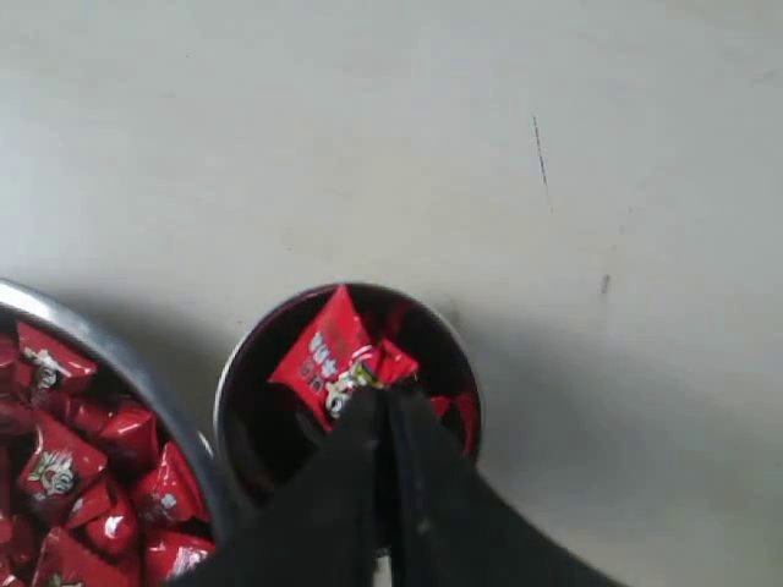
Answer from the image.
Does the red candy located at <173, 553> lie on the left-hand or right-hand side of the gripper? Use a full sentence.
To center on the red candy located at <173, 553>, the arm must translate left.
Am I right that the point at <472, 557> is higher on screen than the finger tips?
No.
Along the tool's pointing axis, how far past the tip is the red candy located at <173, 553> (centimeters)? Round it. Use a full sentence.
Depth-wise, along the approach, the red candy located at <173, 553> lies in front of the fingers by 5 cm.
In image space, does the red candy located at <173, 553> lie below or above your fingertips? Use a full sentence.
The red candy located at <173, 553> appears below the fingertips in the camera image.
